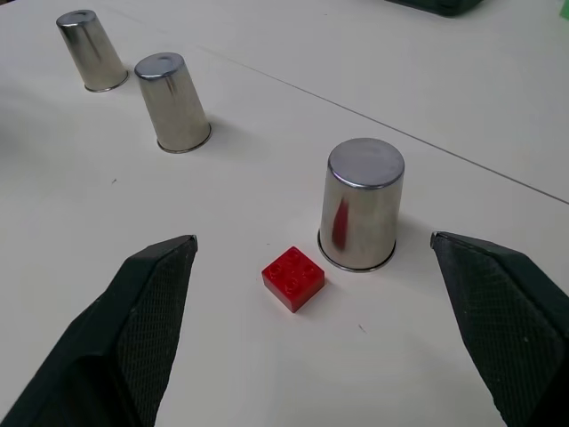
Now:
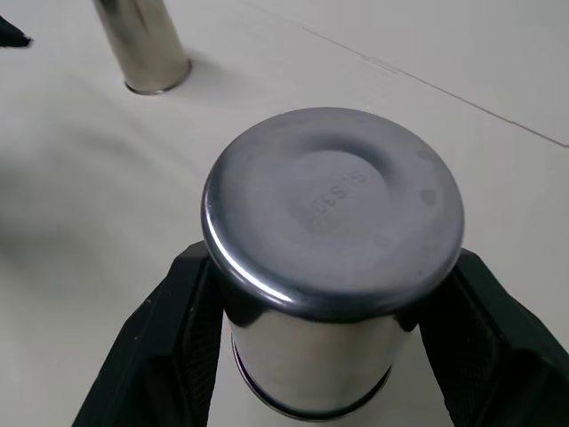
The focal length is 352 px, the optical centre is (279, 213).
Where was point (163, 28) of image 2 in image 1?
[100, 48]
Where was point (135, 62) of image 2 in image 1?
[83, 71]
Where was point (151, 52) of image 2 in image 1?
[93, 64]
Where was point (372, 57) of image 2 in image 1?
[241, 62]
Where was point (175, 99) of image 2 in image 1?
[111, 94]
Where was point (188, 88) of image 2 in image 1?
[121, 87]
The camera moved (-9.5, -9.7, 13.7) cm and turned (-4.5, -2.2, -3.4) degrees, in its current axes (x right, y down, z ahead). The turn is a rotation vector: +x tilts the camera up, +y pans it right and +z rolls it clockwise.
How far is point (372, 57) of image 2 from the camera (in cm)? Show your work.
Same point in image 1: (241, 62)
Lens distortion: small
Without the rotation = (241, 62) rotated by (4.5, 2.2, 3.4) degrees = (264, 27)
Shift in x = 264 - 372 = -108 px
Pixels from centre = 264 - 279 = -15 px
Depth = (focal length * move right - pixels from centre * move ahead) / shift = (352 * (-9.5) - (-15) * 13.7) / (-108) = (-3344 - (-205.5)) / (-108) = -3138.5 / (-108) = 29.1 cm
